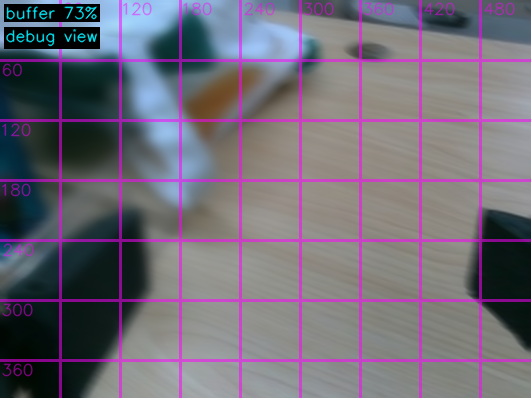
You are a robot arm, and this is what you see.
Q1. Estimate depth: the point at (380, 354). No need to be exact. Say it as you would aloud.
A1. eighteen centimetres

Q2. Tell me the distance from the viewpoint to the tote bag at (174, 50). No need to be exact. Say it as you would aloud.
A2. twenty-three centimetres

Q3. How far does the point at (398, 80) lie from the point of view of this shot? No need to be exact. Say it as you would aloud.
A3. thirty-seven centimetres

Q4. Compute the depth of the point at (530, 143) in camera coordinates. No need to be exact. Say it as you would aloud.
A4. twenty-nine centimetres

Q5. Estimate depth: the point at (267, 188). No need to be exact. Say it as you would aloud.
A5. twenty-seven centimetres

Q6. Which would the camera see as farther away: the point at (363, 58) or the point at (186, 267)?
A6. the point at (363, 58)

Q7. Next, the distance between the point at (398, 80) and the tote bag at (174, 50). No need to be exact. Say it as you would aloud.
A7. twenty-four centimetres

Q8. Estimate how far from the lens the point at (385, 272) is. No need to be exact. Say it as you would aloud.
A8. twenty-one centimetres

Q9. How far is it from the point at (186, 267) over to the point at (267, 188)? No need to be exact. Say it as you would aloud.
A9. eight centimetres

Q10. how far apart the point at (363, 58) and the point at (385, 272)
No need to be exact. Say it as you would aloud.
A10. twenty-nine centimetres

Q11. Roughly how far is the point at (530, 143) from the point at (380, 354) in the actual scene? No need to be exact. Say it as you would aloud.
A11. twenty-three centimetres

